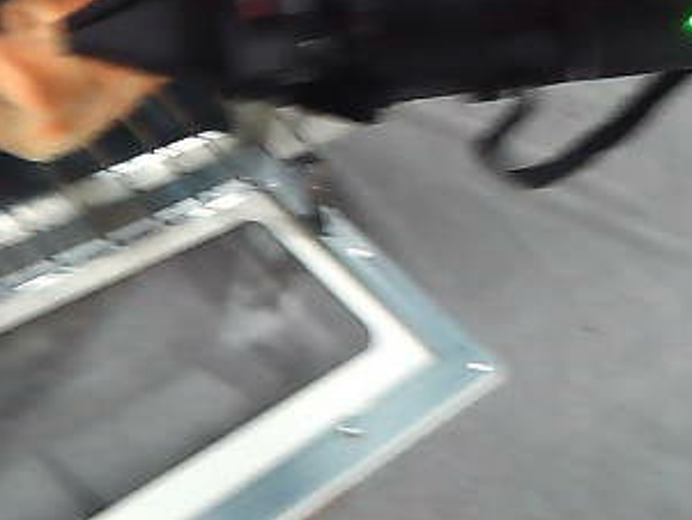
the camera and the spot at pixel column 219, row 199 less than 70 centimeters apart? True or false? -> True
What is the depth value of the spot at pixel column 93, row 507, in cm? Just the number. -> 40.0
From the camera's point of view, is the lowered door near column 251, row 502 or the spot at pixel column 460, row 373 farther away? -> spot at pixel column 460, row 373
